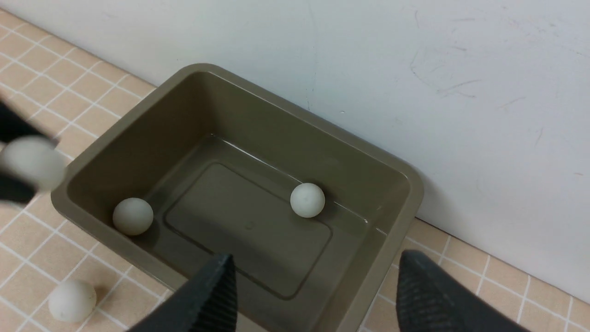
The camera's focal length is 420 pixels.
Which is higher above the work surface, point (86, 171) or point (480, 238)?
point (86, 171)

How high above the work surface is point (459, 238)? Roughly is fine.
0.00 m

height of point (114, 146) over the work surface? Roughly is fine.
0.09 m

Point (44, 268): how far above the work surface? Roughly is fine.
0.00 m

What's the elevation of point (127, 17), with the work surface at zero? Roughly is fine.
0.11 m

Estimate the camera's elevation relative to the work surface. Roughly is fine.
0.44 m

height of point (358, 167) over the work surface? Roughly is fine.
0.07 m

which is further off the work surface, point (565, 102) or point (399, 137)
point (565, 102)

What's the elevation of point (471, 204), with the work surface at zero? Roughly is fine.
0.07 m

